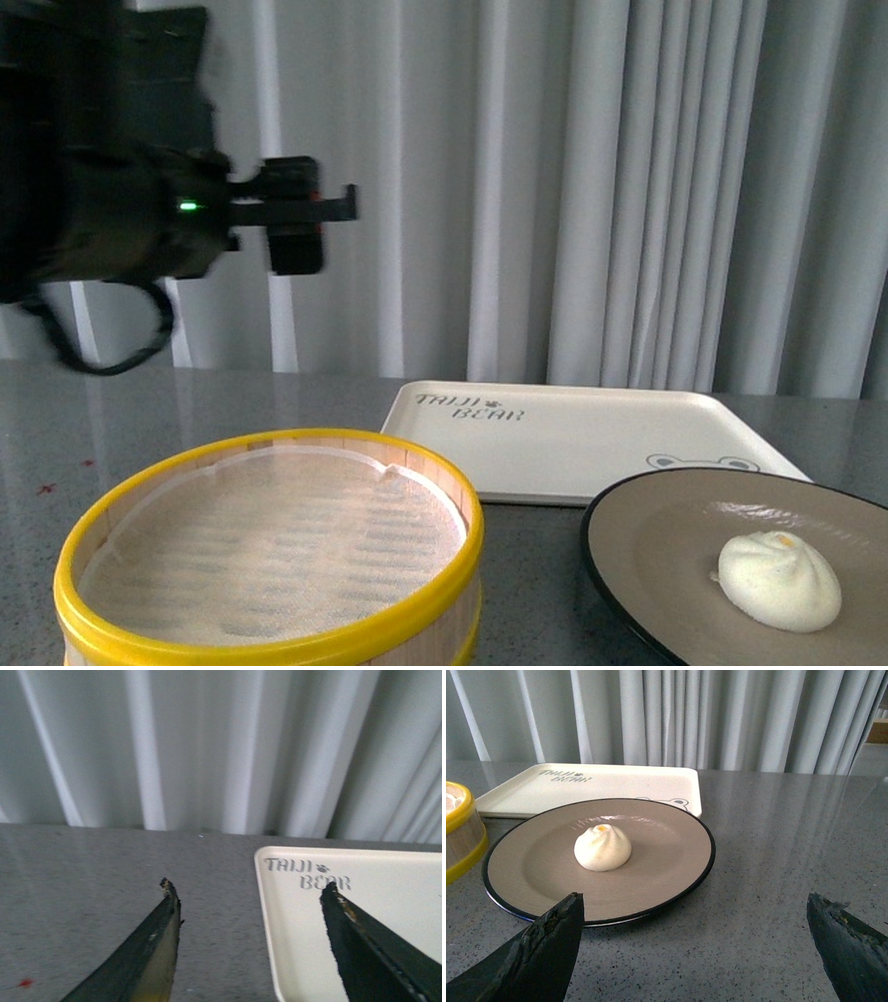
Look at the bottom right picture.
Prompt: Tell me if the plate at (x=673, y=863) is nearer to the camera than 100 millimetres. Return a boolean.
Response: False

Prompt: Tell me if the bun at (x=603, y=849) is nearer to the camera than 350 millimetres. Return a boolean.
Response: True

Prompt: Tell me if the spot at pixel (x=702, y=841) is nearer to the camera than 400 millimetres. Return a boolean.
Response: True

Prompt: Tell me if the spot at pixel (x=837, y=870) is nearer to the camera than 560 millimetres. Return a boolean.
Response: True

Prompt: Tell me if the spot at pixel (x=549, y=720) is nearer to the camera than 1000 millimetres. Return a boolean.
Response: True

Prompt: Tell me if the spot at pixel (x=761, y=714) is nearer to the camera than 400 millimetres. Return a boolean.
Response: False

